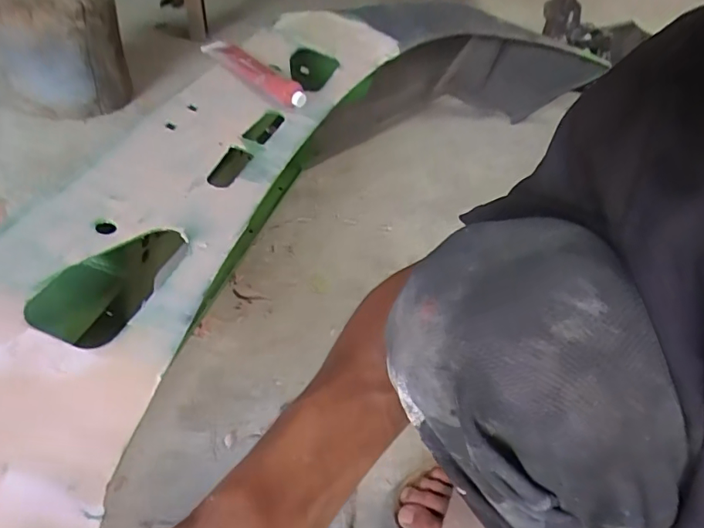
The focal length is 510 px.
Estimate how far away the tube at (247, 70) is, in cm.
67.6
